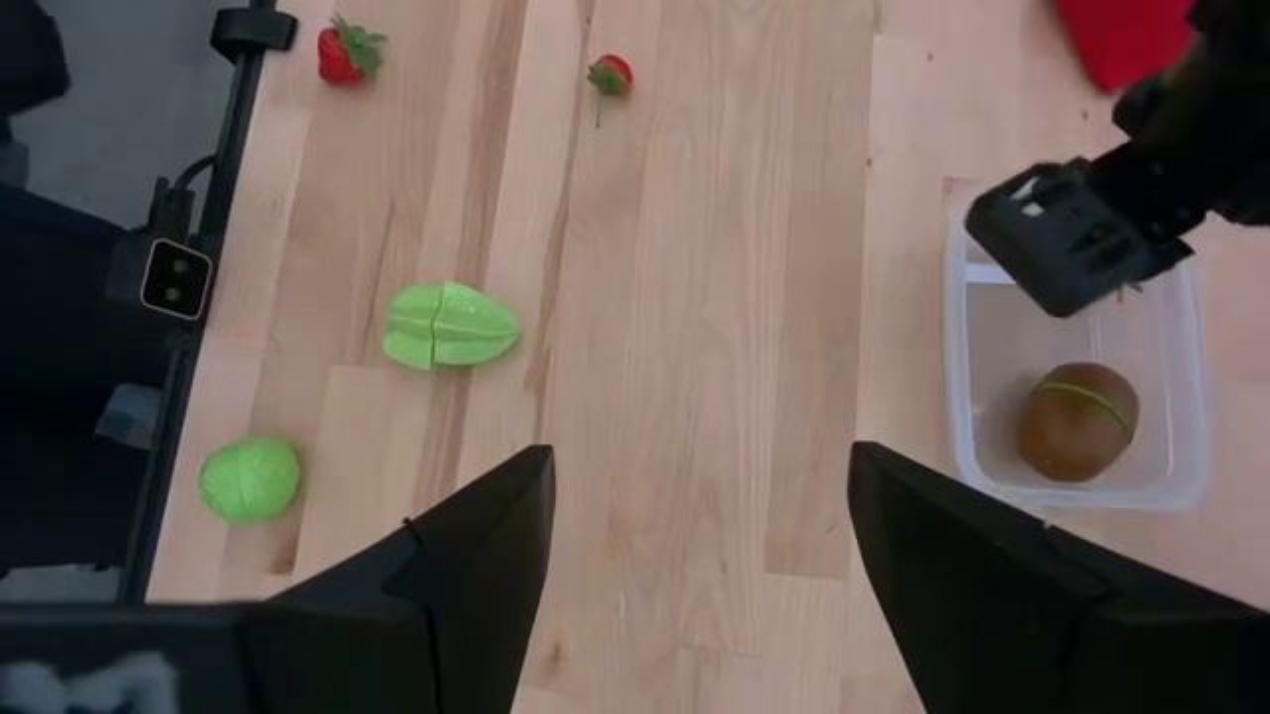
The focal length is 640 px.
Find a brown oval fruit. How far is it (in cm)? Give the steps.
Location: (1078, 423)
Edges: (1038, 471), (1116, 373)
Size in pixels = sqrt((1116 - 1038)**2 + (471 - 373)**2) = 125 px
True size ~ 6.4 cm
Distance = focal length * true size / size in pixels = 640 * 6.4 / 125 = 32.8 cm
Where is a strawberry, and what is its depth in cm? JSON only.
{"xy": [350, 46], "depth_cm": 41.5}
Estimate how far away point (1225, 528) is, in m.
0.353
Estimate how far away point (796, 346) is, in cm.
38.8
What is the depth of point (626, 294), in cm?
40.1
